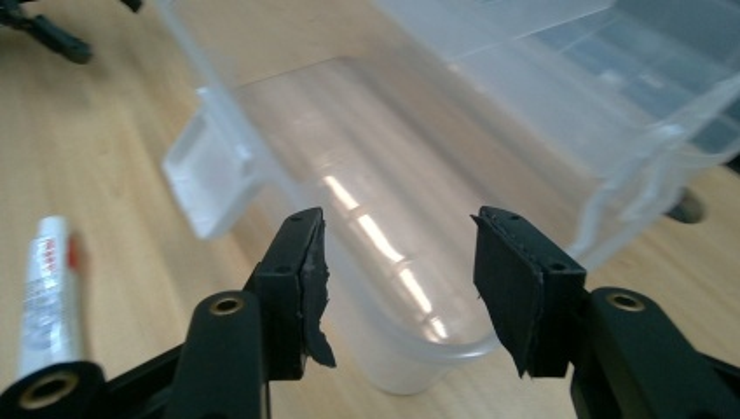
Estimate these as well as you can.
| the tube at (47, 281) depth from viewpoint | 0.218 m |
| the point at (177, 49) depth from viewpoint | 0.390 m |
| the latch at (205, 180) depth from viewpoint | 0.212 m |
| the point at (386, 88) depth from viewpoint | 0.379 m |
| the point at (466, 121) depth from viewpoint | 0.359 m |
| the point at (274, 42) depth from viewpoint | 0.412 m |
